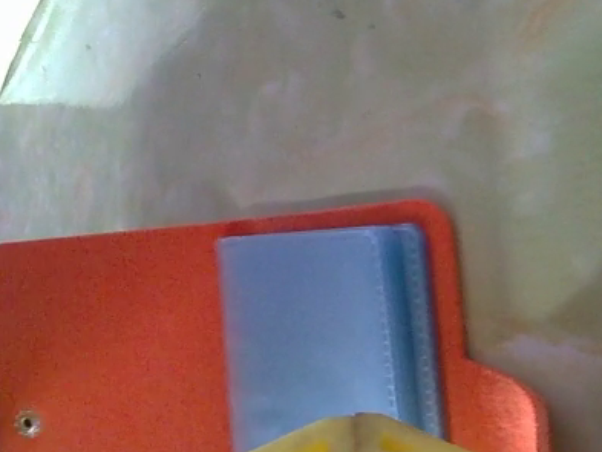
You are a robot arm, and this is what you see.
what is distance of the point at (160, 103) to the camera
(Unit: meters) Approximately 0.208 m.
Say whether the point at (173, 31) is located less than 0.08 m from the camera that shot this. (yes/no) No.
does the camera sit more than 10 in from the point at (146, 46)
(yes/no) No.
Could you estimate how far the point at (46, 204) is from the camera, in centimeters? The point at (46, 204) sits about 33.6 cm away.
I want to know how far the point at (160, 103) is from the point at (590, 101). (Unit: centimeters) That's roughly 15.5 cm.
